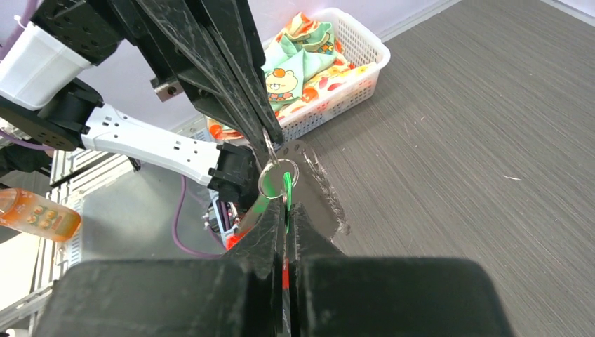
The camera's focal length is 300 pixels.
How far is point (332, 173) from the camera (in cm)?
59.8
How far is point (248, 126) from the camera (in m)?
0.155
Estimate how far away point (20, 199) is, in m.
0.619
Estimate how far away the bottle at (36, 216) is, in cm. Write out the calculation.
True size ≈ 7.7 cm
Endpoints: (31, 233), (43, 198)
Size in the image = √((43 − 31)² + (233 − 198)²) = 37 px
Depth = focal length × true size / size in the image = 300 × 7.7 / 37 = 62.4 cm
